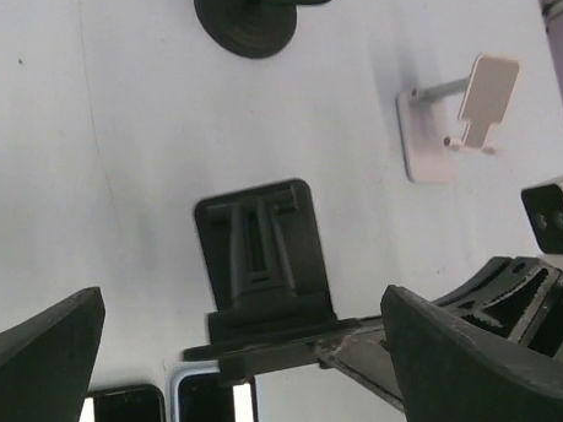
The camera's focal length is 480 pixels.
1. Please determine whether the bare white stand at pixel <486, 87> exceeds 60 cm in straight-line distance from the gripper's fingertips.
No.
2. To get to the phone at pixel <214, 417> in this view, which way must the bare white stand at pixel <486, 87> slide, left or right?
Left.
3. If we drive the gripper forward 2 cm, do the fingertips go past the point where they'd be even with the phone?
No.
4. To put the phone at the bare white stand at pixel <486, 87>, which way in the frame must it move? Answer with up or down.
Up.
